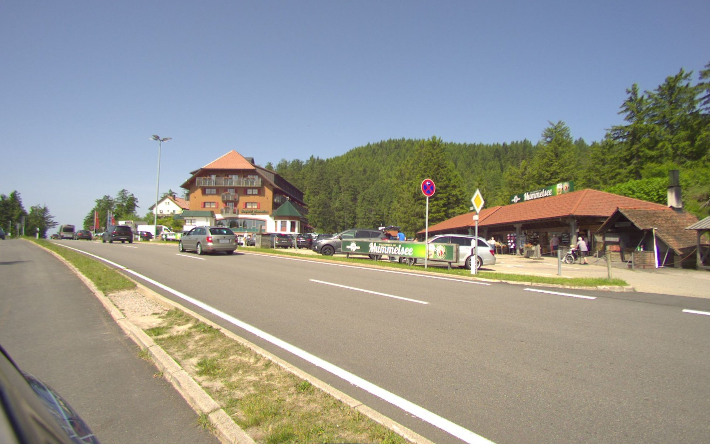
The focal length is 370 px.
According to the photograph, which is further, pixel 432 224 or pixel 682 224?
pixel 432 224

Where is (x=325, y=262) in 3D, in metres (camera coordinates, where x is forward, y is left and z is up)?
(15.91, 1.05, -1.75)

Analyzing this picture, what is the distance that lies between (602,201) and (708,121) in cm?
3314

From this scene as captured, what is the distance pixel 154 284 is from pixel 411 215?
59168mm

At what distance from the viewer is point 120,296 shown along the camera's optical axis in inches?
309

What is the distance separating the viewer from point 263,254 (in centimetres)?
1986

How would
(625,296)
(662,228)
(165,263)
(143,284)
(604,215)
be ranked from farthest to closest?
(604,215) → (662,228) → (165,263) → (143,284) → (625,296)

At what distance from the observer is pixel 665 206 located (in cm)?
2868

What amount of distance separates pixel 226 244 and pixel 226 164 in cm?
6536

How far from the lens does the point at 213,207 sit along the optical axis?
261ft

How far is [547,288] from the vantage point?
362 inches

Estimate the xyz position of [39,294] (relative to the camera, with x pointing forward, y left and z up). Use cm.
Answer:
(807, 677, -156)

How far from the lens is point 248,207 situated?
3122 inches

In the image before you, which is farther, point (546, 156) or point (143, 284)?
point (546, 156)

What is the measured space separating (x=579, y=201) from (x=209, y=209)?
7029 cm

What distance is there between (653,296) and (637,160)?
60.0 m

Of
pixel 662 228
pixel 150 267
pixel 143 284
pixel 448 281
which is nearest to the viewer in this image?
pixel 143 284

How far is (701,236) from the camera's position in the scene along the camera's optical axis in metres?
19.6

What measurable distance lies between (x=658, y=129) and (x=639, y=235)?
3836 cm

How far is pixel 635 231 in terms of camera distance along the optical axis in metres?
24.1

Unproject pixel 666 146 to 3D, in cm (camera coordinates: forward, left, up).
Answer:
(4906, -4211, 955)

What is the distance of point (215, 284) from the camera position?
9.37 meters

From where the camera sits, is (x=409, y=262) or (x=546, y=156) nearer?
(x=409, y=262)
